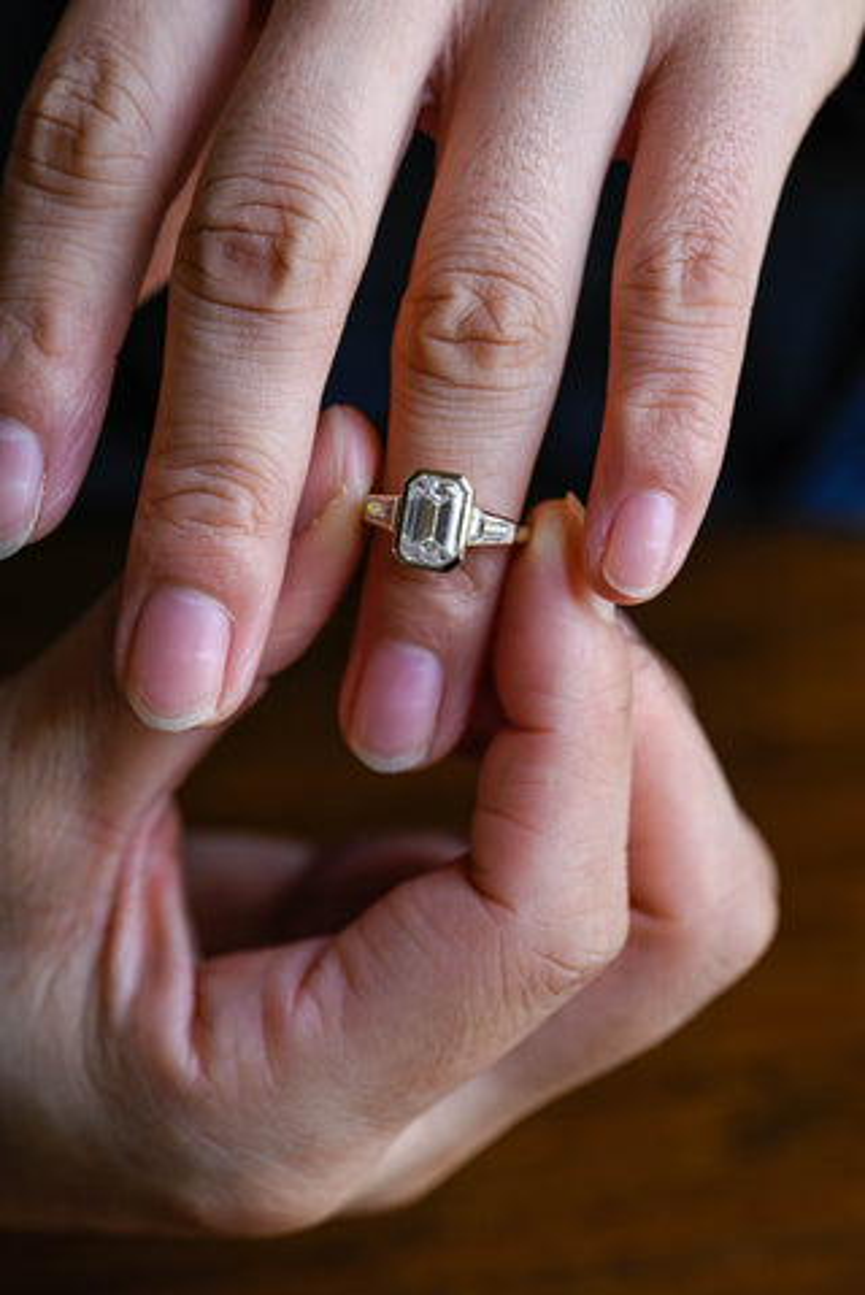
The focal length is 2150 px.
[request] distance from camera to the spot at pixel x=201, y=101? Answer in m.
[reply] 0.263 m, roughly.
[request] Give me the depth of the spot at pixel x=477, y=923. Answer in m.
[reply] It's roughly 0.251 m from the lens.
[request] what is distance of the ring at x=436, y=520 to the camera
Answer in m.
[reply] The depth is 0.243 m.
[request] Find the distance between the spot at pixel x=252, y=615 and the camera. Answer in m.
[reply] Roughly 0.242 m from the viewpoint.
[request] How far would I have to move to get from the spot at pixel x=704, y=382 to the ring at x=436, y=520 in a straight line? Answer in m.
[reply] Approximately 0.036 m.
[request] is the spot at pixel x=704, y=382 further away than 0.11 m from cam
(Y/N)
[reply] Y
